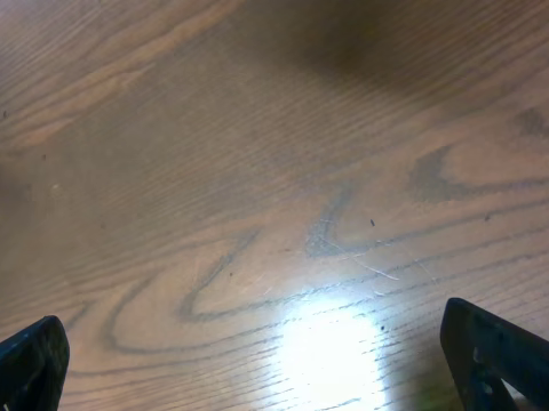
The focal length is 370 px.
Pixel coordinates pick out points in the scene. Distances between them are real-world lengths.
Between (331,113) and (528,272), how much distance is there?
17.9cm

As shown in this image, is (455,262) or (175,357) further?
(175,357)

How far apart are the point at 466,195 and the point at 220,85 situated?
215 mm

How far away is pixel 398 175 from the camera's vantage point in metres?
0.288

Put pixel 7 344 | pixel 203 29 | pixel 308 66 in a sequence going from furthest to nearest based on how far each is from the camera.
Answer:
pixel 203 29 > pixel 308 66 > pixel 7 344

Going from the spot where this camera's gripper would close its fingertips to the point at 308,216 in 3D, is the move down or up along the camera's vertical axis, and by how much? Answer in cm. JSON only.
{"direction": "up", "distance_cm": 2.6}

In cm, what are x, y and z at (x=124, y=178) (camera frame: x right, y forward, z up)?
(-14.6, 35.0, 2.6)

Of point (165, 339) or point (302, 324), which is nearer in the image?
point (302, 324)

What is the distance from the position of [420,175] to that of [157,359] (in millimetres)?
285

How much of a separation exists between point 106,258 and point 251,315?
157 millimetres

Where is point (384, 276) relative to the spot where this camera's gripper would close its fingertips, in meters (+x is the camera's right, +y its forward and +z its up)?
(0.092, 0.198, -0.020)

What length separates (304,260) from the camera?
308 millimetres

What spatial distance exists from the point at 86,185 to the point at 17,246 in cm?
11.8

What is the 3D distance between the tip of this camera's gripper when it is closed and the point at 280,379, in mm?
249

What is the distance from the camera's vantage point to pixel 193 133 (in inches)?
13.02

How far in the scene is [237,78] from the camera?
319mm

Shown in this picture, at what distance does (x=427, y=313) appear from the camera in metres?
0.286

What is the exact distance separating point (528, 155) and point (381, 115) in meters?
0.101

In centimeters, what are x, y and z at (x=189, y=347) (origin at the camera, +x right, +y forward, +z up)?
(-7.9, 33.8, -13.2)

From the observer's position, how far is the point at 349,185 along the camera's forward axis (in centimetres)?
29.8

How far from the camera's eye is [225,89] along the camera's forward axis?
32.2 centimetres

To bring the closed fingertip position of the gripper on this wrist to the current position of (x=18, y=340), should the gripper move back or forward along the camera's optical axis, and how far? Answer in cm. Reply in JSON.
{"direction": "back", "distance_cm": 2.0}

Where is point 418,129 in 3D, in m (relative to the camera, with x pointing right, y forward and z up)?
(0.106, 0.284, 0.057)

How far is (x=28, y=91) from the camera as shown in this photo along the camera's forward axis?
0.378m

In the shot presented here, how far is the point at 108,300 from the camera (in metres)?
0.359

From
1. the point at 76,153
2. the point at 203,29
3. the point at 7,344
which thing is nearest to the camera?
the point at 7,344

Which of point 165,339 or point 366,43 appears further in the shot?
point 165,339
